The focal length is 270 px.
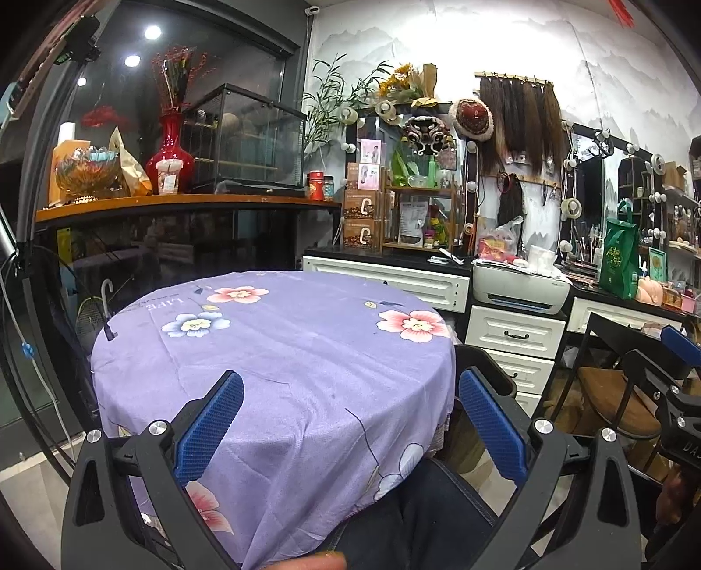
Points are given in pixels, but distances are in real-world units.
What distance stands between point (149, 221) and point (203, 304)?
1.51 metres

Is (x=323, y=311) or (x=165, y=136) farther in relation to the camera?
(x=165, y=136)

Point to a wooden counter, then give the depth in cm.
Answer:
[175, 202], 66.1 cm

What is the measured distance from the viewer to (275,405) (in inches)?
10.72

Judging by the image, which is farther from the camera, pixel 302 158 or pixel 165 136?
pixel 302 158

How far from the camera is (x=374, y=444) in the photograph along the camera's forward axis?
0.27 metres

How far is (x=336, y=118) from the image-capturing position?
1404mm

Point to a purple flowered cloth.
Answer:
(281, 351)

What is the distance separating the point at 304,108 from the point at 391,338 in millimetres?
1706

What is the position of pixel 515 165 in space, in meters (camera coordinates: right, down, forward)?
(0.855, -0.670, 1.095)

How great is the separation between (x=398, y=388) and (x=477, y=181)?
121.6cm

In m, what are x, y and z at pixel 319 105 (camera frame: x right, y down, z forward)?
(-0.204, -1.223, 1.417)

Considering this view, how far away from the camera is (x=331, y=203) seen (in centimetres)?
144.5

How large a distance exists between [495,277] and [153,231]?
2.11 metres

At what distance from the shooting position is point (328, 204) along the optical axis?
4.715ft

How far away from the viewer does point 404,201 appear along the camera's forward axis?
1.28 metres

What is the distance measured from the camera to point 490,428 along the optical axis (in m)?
0.08

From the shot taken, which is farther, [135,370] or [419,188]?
[419,188]

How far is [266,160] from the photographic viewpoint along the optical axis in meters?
1.36
